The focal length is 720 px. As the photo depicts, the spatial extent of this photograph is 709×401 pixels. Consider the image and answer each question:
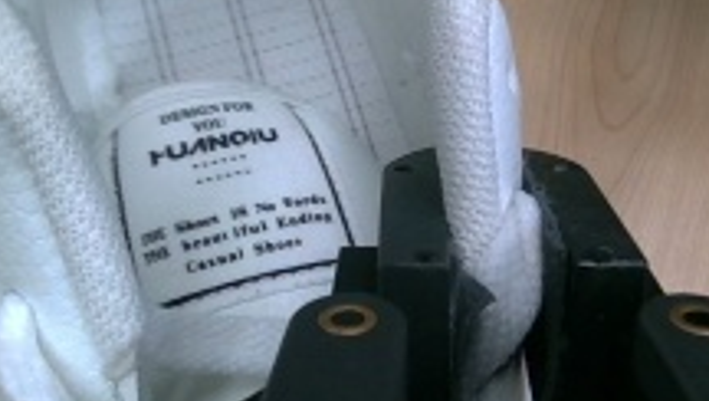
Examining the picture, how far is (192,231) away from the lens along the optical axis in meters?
0.106

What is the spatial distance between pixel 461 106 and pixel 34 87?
54 mm

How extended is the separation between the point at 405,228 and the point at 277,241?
27 mm

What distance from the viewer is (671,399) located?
0.207 ft

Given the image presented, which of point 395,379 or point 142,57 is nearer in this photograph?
point 395,379

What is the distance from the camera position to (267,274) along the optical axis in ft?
0.343

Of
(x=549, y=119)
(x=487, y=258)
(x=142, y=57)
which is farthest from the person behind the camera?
(x=549, y=119)

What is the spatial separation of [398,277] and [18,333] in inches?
2.10

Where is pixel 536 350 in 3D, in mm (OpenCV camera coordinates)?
(23, 18, 86)

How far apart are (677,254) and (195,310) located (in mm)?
158

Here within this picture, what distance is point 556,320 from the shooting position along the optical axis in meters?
0.080

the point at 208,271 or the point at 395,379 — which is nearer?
the point at 395,379

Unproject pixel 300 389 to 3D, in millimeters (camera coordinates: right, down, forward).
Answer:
(-5, 17, 64)

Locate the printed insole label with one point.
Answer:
(218, 202)

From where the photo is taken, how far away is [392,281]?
7.9 centimetres

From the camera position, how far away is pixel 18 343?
9.7cm

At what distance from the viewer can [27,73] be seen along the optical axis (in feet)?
0.309

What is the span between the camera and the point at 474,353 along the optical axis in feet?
0.280
